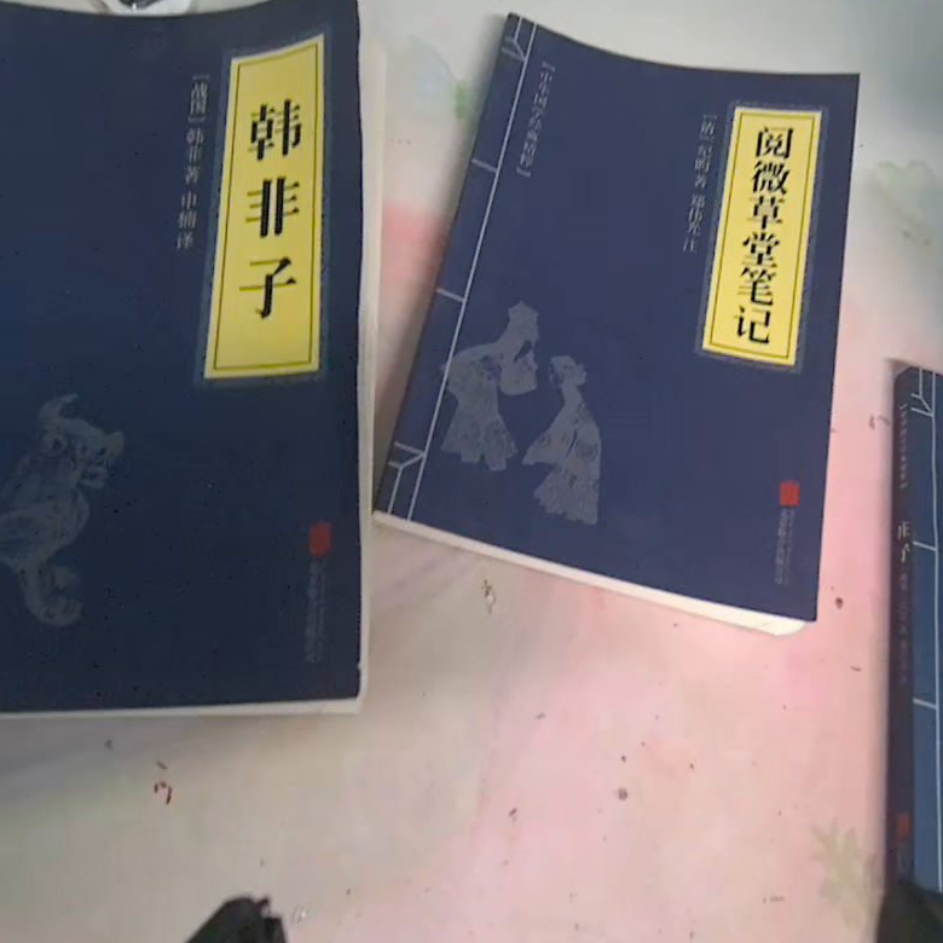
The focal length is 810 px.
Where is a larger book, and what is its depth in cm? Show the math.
Position in the image: (63, 515)
Endpoints: (26, 6), (40, 711)
Span in the image = sqrt((40 - 26)^2 + (711 - 6)^2) = 705 px
Real span: about 18.0 cm
Depth = focal length * real span / span in the image = 810 * 18.0 / 705 = 20.7 cm
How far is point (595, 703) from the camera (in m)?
0.226
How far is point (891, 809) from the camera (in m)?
0.244
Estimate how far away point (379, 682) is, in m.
0.209
